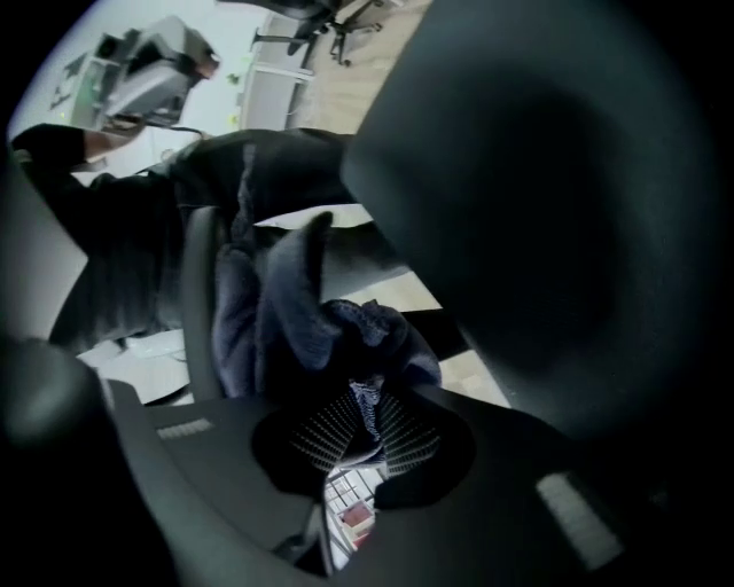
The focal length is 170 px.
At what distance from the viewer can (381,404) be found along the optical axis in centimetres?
9.6

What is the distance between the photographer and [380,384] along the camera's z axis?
0.308 feet

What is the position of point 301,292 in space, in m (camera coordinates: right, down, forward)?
(-0.040, 0.000, 0.095)

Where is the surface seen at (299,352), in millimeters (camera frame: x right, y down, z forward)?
(-43, 35, 96)

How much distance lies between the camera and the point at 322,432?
0.069m

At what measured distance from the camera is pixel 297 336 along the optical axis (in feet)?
0.314

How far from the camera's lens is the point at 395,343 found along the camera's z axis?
0.340ft

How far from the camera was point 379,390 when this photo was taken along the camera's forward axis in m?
0.094

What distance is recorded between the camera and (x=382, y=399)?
0.095 meters

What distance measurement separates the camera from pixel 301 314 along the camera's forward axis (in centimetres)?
9.5

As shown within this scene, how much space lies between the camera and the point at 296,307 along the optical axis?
95 mm
